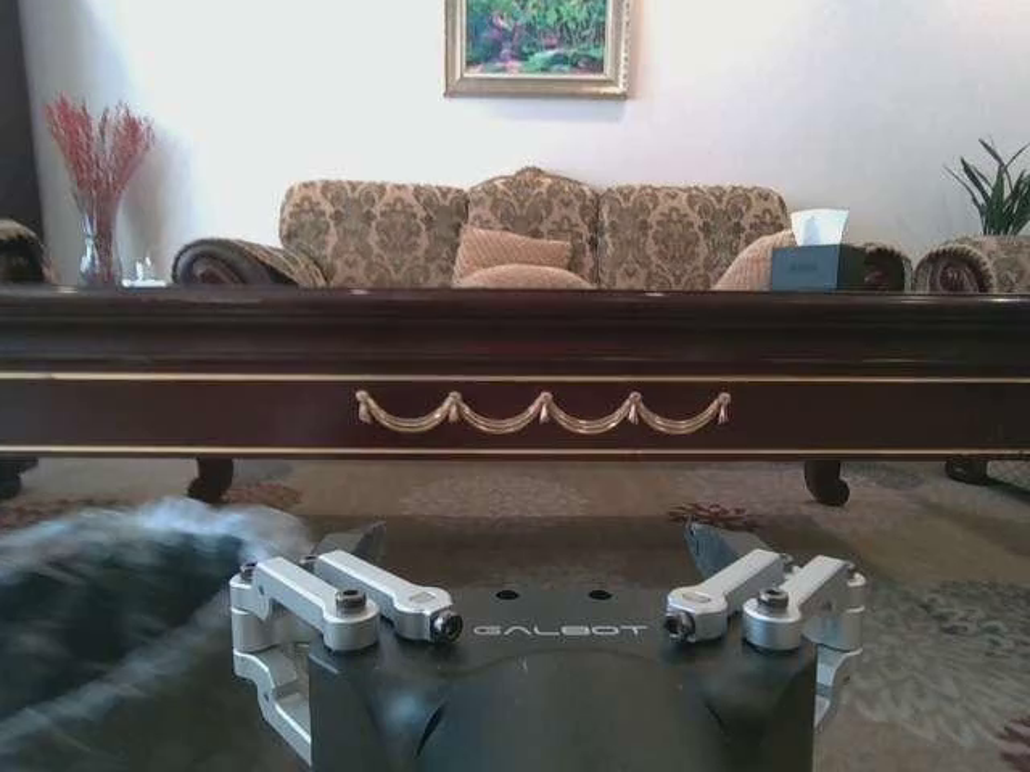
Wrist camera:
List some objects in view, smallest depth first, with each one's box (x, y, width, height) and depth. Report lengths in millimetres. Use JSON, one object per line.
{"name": "patterned carpet", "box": [0, 460, 1030, 312], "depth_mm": 830}
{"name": "teal tissue box", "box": [769, 244, 97, 47], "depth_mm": 1076}
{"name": "brown patterned sofa", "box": [914, 236, 116, 248], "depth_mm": 1711}
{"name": "beige striped pillow", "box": [454, 264, 141, 26], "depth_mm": 2036}
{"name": "beige striped pillow", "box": [713, 230, 84, 61], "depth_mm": 2221}
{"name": "beige striped pillow", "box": [454, 227, 117, 56], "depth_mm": 2470}
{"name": "brown patterned sofa", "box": [174, 167, 616, 124], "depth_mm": 2528}
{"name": "green potted plant", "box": [946, 140, 84, 96], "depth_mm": 2568}
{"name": "red dried flower", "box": [45, 95, 109, 154], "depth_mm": 2663}
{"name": "glass vase", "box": [79, 217, 43, 69], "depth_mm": 2678}
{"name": "framed painting", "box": [446, 0, 186, 98], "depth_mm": 2730}

